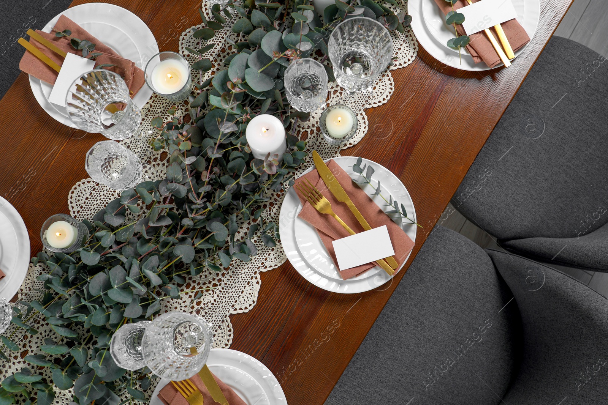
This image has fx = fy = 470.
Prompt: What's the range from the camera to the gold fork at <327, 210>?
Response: about 76.5 cm

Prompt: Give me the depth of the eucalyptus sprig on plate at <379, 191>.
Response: about 76.3 cm

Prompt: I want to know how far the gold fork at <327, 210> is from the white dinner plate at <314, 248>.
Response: about 6.7 cm

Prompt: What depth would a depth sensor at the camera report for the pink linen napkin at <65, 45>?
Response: about 79.0 cm

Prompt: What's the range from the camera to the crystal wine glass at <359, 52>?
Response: about 78.2 cm

